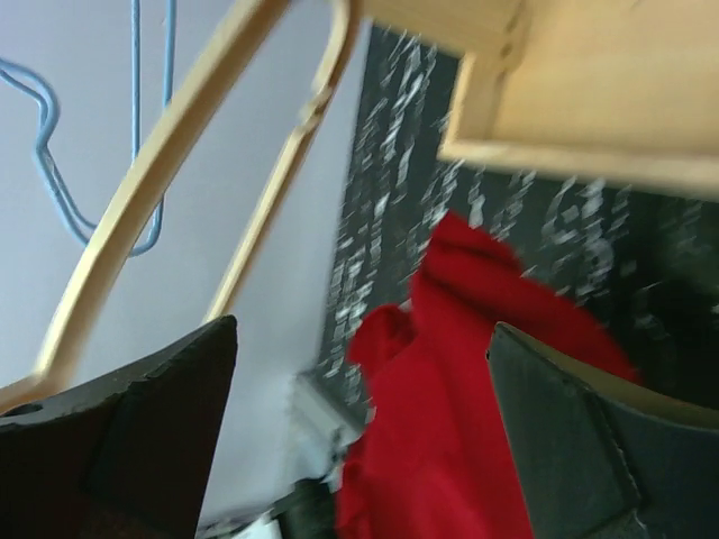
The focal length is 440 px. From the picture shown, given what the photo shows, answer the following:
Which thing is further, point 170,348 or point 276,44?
point 276,44

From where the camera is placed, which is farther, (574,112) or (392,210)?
(392,210)

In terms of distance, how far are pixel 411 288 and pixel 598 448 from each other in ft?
0.787

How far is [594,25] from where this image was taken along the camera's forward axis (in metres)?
0.367

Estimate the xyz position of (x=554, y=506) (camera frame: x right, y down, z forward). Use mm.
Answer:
(43, 53, 99)

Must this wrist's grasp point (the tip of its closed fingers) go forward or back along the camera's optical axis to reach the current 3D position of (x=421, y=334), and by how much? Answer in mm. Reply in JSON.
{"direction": "forward", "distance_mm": 150}

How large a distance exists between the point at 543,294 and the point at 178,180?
554 millimetres

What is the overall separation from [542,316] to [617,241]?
15.3cm

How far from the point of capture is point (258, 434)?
82.2cm

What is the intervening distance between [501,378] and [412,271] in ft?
1.387

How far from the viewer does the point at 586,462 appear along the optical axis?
0.277ft

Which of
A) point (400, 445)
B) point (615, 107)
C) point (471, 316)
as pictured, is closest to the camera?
point (471, 316)

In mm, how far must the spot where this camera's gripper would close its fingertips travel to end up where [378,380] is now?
186

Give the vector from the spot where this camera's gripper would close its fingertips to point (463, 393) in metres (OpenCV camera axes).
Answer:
(0.056, 0.046, 0.092)

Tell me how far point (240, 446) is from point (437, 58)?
71.6 centimetres

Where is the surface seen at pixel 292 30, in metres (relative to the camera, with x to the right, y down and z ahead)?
(-0.109, -0.373, 0.669)

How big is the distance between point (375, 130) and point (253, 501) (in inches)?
28.67

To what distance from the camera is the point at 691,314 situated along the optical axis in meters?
0.305

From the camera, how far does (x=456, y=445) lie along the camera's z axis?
0.256m

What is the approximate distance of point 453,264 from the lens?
0.294 metres

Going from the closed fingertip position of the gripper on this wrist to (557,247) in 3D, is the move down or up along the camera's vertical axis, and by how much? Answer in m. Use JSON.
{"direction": "up", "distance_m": 0.043}

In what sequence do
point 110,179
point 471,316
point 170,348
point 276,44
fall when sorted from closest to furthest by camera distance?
point 170,348 < point 471,316 < point 110,179 < point 276,44

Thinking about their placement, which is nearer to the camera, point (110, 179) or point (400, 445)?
point (400, 445)

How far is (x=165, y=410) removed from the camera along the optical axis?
0.322 feet

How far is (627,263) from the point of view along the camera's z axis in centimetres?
34.3

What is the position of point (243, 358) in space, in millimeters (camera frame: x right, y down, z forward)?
(-211, 147, 767)

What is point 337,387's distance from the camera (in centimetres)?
69.9
